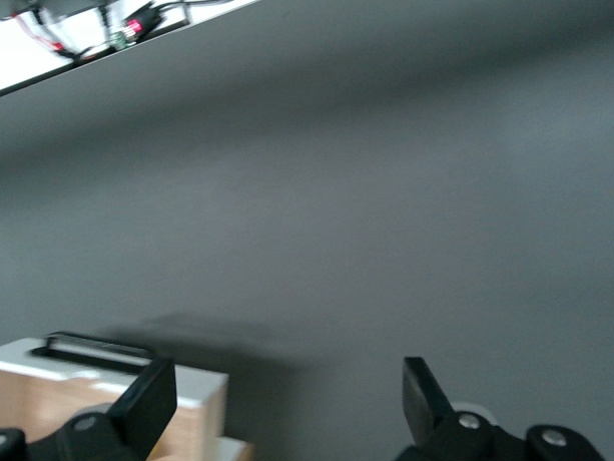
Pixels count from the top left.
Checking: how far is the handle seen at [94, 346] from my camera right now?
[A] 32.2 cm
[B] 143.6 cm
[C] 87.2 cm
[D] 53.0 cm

D

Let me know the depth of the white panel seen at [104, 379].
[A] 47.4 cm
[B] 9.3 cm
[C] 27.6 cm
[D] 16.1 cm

A

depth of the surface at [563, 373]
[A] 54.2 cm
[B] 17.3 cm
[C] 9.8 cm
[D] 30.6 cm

A

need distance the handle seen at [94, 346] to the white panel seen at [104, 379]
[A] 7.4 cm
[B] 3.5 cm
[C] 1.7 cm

A

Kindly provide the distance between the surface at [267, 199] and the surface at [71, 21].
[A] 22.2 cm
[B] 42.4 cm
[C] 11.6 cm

B

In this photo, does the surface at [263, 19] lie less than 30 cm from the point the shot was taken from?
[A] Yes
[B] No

B

